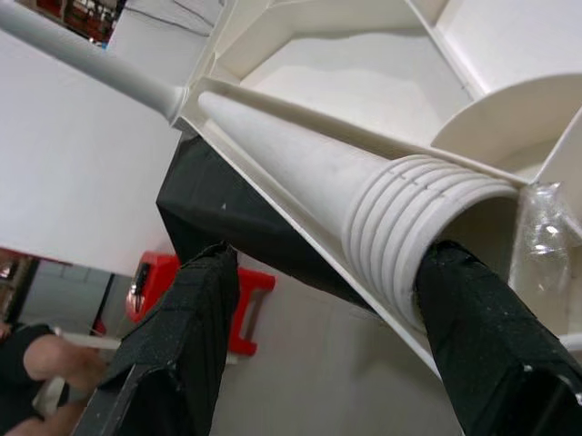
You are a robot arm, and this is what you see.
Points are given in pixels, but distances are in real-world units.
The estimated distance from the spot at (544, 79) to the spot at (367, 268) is 7.2 centimetres.
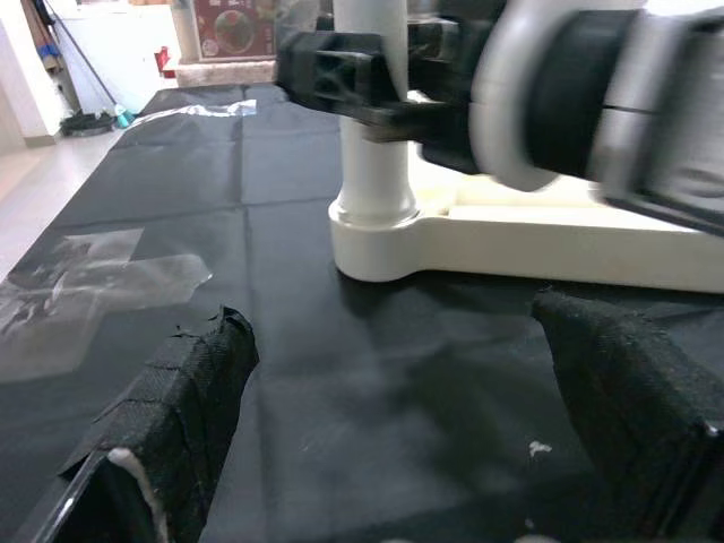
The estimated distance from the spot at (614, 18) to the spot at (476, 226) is 15.1 centimetres.
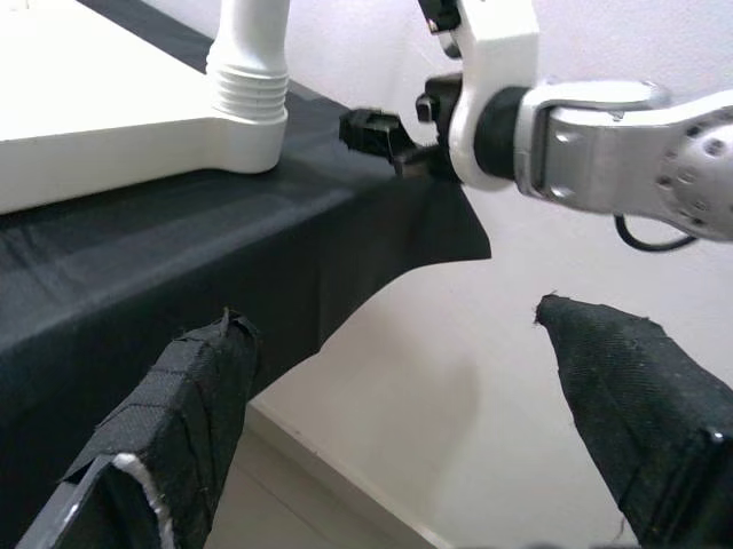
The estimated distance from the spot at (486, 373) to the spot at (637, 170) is 44.2 centimetres.
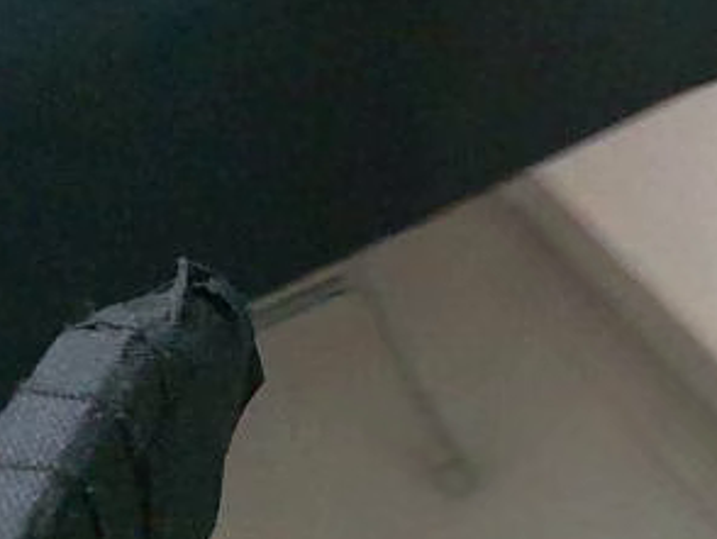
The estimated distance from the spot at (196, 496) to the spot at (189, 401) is 0.9 centimetres.
